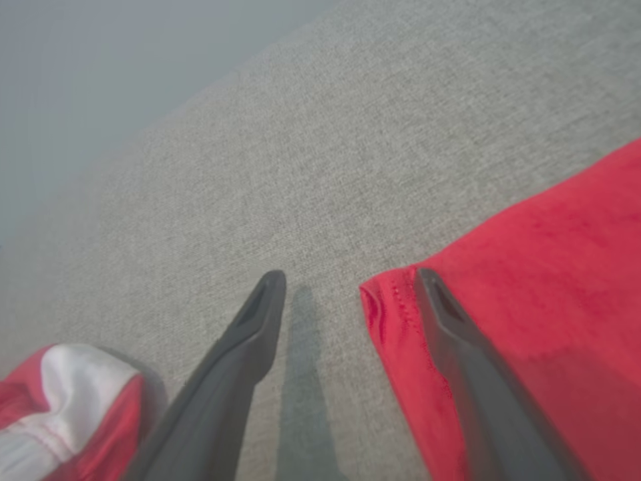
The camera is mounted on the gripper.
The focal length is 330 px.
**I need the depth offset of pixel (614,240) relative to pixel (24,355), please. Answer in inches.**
-3.9

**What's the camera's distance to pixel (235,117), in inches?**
7.3

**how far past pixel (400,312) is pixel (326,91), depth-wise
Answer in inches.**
2.5

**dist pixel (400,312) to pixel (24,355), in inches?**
7.7

